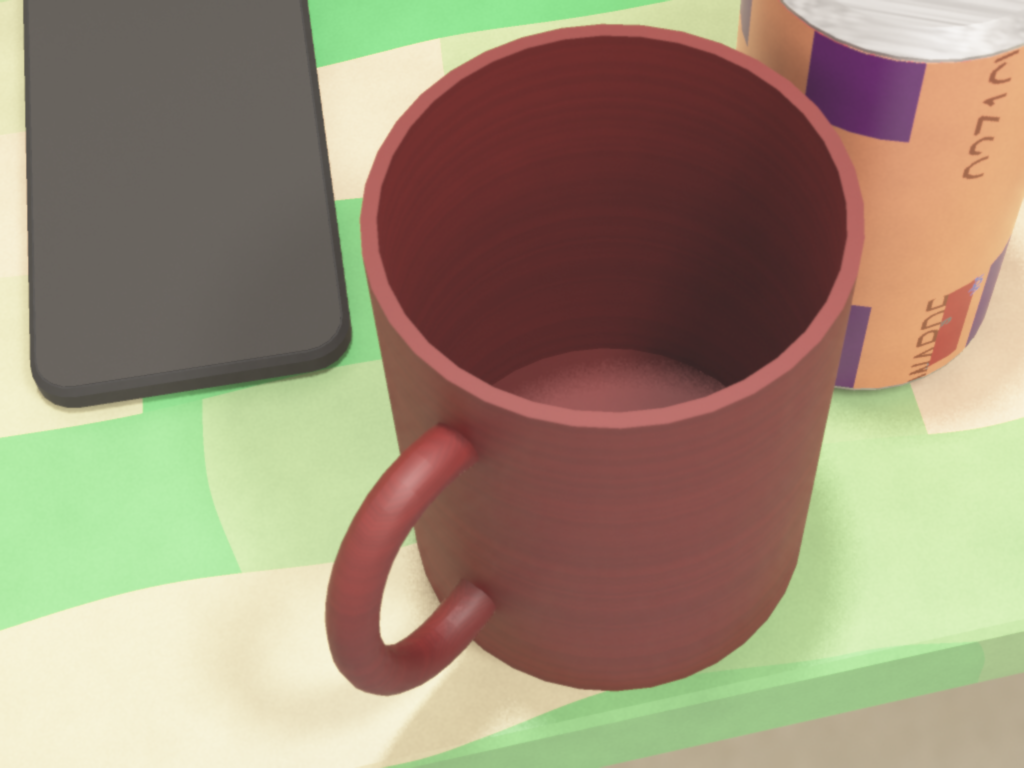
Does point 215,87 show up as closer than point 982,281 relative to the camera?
No

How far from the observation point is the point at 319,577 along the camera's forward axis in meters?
0.407

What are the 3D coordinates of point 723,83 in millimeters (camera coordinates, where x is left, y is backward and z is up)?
(-40, -341, 57)

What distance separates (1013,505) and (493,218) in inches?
5.40

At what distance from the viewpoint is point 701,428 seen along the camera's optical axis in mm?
299

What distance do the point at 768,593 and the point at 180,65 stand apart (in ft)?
0.706

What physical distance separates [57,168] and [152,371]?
0.070m

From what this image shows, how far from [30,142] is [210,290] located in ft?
0.231

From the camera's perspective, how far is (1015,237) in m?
0.449

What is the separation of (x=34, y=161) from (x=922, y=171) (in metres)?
0.232

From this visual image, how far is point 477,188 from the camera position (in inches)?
14.36

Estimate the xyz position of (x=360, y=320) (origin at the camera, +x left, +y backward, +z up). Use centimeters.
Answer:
(3.7, -44.4, 1.6)

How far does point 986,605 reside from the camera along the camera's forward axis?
1.302 feet

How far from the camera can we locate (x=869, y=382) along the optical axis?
16.52 inches

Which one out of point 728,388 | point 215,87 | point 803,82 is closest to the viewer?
point 728,388

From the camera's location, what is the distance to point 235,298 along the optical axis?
439 millimetres

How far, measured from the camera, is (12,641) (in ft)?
1.319

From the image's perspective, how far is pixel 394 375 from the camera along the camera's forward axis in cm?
32.7

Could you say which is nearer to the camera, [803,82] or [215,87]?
[803,82]

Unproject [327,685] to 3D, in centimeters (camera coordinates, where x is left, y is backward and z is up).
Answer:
(4.0, -39.3, -6.6)

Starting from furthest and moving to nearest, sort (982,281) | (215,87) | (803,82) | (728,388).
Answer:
(215,87)
(982,281)
(803,82)
(728,388)

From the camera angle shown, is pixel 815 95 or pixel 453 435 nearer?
pixel 453 435
